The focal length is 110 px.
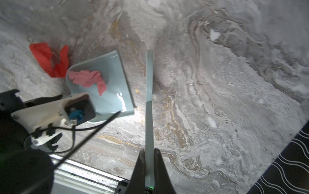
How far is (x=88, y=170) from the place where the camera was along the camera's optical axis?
1.003 feet

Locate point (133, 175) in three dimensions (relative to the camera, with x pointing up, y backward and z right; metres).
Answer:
(-0.047, -0.067, -0.009)

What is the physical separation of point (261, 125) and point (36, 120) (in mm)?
437

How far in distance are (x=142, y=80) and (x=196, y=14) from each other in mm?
159

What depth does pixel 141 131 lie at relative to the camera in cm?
27.0

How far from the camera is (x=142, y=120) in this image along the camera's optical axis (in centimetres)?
26.3

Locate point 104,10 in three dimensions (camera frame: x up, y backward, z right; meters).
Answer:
(0.149, -0.207, -0.085)

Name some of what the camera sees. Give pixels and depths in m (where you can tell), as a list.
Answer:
- pale blue brush (149, 84)
- pink paper scrap (87, 79): 0.226 m
- red scrap (48, 60): 0.205 m

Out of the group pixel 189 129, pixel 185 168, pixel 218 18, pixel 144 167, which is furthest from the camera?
pixel 185 168

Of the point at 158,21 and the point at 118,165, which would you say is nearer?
the point at 158,21

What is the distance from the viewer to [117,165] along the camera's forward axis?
298mm

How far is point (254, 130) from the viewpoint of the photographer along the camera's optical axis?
10.31 inches

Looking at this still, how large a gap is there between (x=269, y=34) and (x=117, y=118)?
1.167ft

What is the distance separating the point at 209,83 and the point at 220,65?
4.0 cm

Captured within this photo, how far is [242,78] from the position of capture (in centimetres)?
23.2

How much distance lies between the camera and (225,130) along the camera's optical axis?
10.40 inches

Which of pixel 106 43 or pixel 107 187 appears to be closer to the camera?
pixel 106 43

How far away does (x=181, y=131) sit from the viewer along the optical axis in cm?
26.7
